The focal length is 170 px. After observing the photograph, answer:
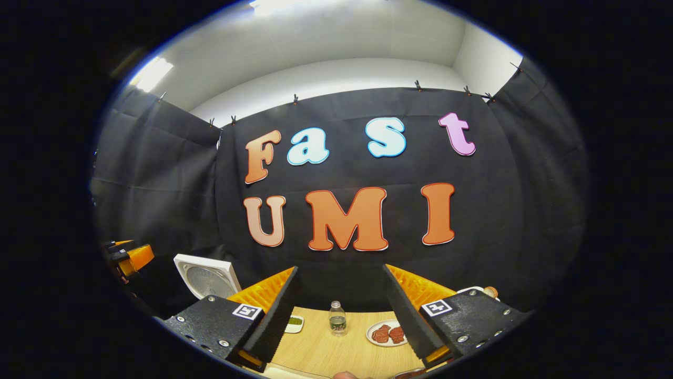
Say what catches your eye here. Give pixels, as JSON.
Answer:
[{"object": "small clear bottle", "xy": [337, 318]}, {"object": "plate", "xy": [387, 333]}]

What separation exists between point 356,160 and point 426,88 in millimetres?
731

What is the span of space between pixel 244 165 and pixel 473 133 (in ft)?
4.514

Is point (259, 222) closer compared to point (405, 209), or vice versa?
point (405, 209)

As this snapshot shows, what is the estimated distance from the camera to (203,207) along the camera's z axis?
0.822m

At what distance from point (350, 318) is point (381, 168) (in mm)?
830

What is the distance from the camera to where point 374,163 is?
2.502ft

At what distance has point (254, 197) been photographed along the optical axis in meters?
0.894

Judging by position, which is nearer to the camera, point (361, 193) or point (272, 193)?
point (361, 193)

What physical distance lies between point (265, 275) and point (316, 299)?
1.121 ft

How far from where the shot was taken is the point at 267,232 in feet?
2.787

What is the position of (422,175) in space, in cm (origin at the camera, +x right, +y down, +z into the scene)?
(38.7, -9.0, 70.2)

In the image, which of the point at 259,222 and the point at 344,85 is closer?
the point at 259,222

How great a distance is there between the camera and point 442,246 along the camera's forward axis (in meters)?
0.632

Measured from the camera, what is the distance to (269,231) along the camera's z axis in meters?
0.848

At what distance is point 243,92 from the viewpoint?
1194 millimetres

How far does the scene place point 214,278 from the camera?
363 millimetres

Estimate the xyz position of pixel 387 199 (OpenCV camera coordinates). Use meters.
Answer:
(0.221, 0.032, 0.727)
